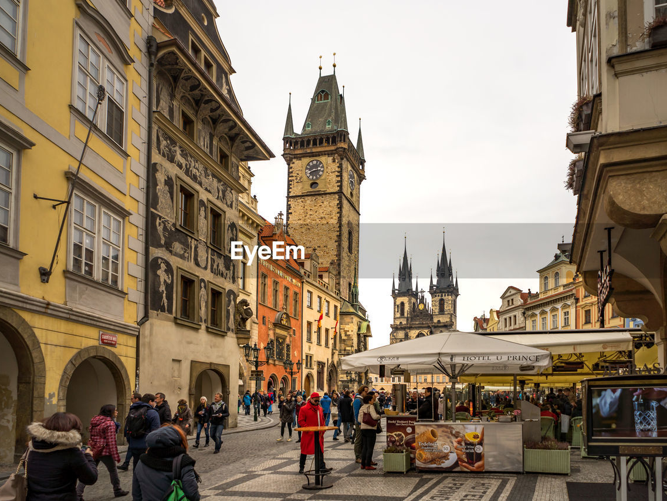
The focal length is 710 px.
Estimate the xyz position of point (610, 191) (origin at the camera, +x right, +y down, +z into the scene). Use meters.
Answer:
(2.96, -0.63, 7.61)

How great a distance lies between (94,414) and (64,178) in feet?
21.2

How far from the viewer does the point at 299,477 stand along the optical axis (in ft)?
42.7

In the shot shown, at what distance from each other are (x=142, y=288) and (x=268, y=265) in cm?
2700

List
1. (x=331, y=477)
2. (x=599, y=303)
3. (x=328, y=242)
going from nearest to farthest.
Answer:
(x=599, y=303) → (x=331, y=477) → (x=328, y=242)

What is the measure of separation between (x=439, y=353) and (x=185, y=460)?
7757 mm

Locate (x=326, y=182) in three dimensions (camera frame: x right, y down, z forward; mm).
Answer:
(-780, -7447, 77559)

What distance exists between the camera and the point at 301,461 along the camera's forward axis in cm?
1320

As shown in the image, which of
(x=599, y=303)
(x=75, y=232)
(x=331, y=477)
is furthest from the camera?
(x=75, y=232)

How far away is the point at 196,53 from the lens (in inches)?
994

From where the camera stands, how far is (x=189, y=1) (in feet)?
81.1

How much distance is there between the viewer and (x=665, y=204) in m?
7.37

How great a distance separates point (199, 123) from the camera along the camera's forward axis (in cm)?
2411

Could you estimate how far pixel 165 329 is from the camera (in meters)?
21.0

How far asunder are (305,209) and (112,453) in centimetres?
6735

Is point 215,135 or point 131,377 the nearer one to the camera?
point 131,377

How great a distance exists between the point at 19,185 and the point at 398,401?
17091 mm

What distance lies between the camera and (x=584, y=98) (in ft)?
36.1

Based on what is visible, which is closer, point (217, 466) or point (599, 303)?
point (599, 303)

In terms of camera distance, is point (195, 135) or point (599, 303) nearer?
point (599, 303)

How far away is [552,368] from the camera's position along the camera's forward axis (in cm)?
2038

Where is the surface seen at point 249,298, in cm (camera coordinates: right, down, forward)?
(-500, 281, 4188)

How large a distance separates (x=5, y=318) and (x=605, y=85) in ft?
34.9
